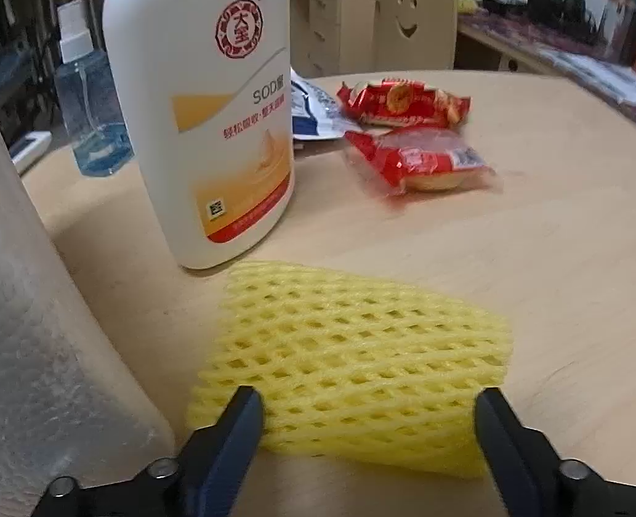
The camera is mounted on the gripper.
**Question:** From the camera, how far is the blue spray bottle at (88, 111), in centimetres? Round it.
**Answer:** Roughly 21 centimetres.

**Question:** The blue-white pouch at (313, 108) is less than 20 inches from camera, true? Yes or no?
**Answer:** yes

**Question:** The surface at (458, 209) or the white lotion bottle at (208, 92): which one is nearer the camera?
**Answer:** The white lotion bottle at (208, 92) is closer.

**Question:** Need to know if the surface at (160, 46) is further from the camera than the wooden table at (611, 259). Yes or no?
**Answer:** no

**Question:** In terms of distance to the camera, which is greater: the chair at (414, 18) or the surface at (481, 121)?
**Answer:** That's the chair at (414, 18).

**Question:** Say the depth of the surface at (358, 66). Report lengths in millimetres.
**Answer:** Looks like 1380 millimetres.

